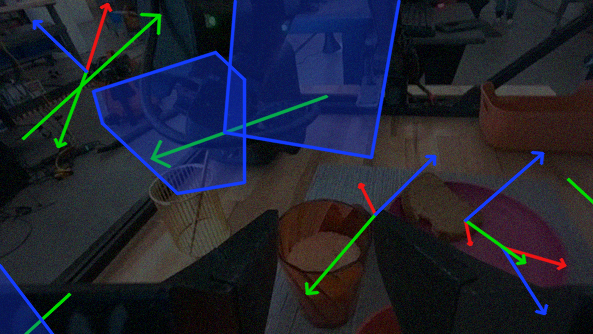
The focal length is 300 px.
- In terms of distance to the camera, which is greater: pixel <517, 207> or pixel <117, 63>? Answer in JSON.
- {"value": "pixel <117, 63>"}
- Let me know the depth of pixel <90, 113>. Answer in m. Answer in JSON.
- {"value_m": 3.05}
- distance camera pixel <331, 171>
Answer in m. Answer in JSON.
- {"value_m": 0.53}
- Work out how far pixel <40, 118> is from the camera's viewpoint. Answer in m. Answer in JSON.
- {"value_m": 2.95}
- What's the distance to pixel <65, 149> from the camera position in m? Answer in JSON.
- {"value_m": 2.44}
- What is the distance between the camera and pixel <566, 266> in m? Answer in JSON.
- {"value_m": 0.31}
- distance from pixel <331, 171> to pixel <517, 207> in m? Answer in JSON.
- {"value_m": 0.27}
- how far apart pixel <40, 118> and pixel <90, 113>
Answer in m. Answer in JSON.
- {"value_m": 0.46}
